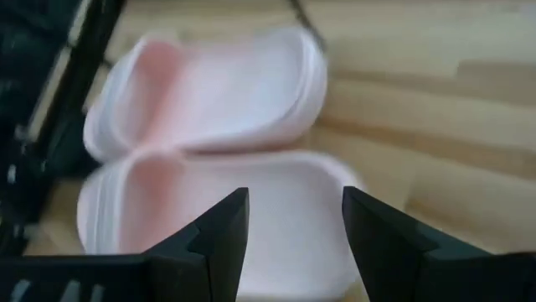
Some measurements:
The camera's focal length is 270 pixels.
The picture puts the pale pink slide at (149, 192) at a depth of 18.8 cm.
Horizontally, the pale pink slide at (149, 192) is offset from the gripper to the left.
